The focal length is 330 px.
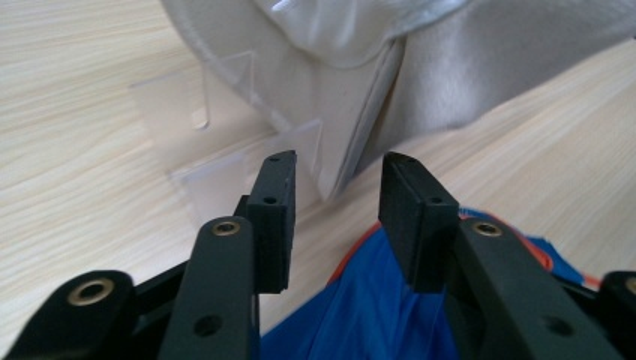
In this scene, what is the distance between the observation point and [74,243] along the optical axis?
172 mm

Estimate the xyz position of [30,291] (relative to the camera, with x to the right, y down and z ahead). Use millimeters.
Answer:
(-139, 54, 156)

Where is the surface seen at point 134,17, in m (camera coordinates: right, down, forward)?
(-0.178, -0.158, 0.313)

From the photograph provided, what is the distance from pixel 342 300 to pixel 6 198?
0.200 m

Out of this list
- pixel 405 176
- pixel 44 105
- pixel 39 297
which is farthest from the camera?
pixel 44 105

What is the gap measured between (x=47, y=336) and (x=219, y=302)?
0.026 m

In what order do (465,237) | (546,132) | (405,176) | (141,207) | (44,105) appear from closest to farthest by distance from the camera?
(465,237)
(405,176)
(141,207)
(44,105)
(546,132)

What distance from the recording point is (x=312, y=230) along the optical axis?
0.191 metres

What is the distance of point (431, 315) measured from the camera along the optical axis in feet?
0.457

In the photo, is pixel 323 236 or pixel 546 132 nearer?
pixel 323 236

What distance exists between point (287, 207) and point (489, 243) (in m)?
0.046

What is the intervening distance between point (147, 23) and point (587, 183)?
0.395 m

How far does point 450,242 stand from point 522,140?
0.225 metres

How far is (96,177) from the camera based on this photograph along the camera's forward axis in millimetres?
199

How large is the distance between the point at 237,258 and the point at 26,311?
15.5 cm

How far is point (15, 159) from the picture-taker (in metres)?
0.201

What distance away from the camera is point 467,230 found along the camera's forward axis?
7.3cm

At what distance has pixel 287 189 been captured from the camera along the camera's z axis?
3.43 inches

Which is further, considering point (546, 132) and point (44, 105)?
point (546, 132)

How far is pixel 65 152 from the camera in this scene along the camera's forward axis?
0.208 m

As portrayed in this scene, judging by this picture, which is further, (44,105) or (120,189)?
(44,105)

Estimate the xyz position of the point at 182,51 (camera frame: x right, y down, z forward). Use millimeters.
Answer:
(-120, -113, 285)

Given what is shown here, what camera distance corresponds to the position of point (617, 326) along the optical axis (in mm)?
58
